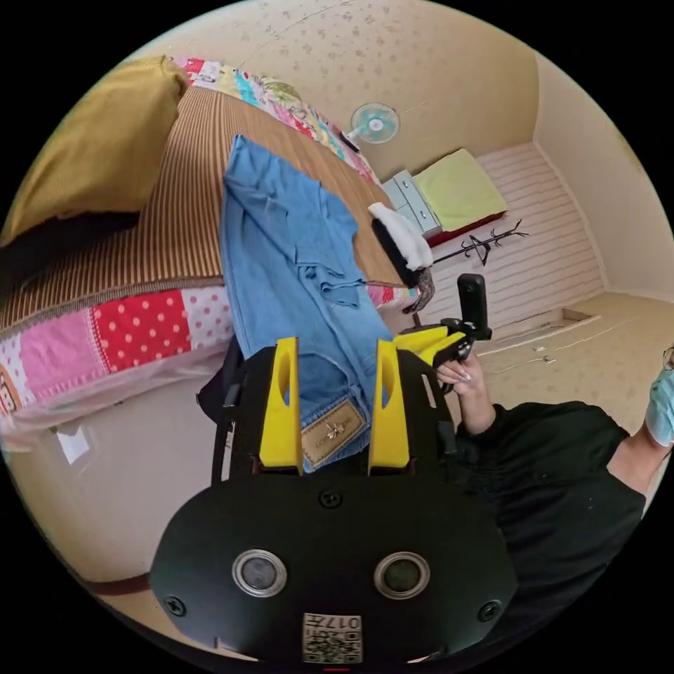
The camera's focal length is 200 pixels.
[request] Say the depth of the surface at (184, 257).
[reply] It's roughly 7.0 inches from the lens.
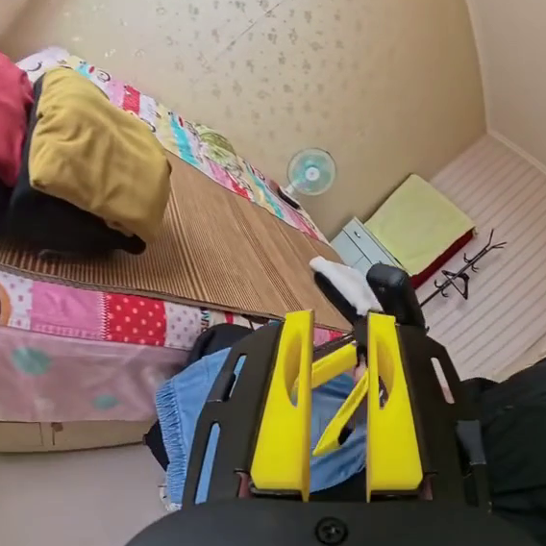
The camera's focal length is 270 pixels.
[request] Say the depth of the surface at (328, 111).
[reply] It's roughly 73.0 inches from the lens.
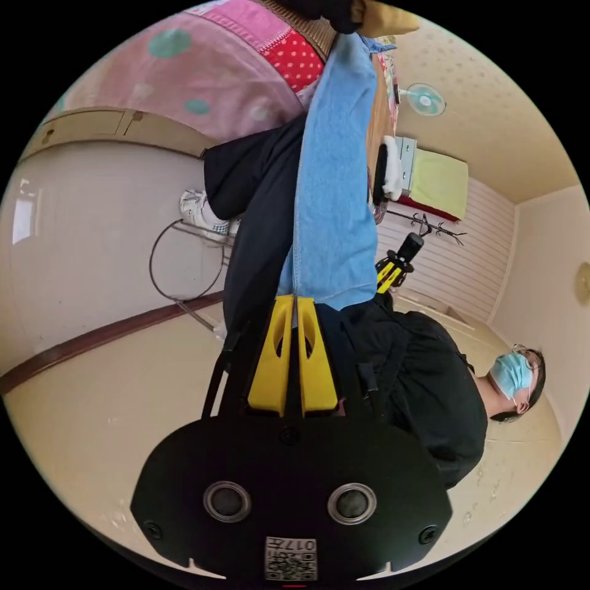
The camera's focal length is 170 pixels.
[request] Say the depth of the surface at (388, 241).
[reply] It's roughly 91.1 inches from the lens.
